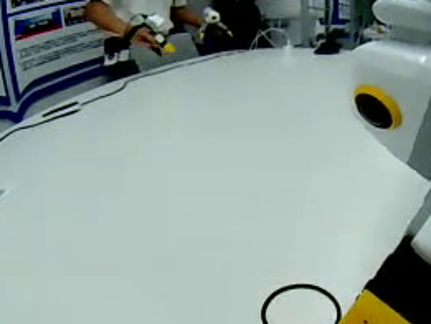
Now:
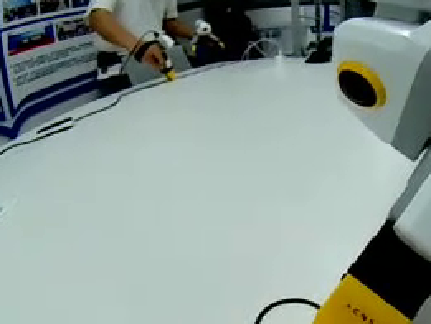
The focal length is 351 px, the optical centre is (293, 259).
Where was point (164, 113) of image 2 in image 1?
[171, 98]
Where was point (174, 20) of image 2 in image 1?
[182, 8]
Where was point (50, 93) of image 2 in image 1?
[56, 78]
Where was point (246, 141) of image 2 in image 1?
[254, 127]
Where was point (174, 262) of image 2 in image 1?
[179, 244]
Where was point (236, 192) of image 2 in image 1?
[244, 177]
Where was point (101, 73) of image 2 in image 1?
[108, 59]
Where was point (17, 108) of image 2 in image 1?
[22, 92]
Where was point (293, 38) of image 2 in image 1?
[301, 29]
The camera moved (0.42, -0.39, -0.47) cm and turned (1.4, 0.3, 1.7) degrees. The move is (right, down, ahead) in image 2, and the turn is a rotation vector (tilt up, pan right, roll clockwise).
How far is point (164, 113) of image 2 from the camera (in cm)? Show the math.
Same point in image 1: (171, 98)
Lens distortion: too large to triangulate
Depth ≈ 66.9 cm
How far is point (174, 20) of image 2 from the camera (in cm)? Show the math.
Same point in image 1: (182, 8)
Lens distortion: too large to triangulate
Depth ≈ 135.8 cm
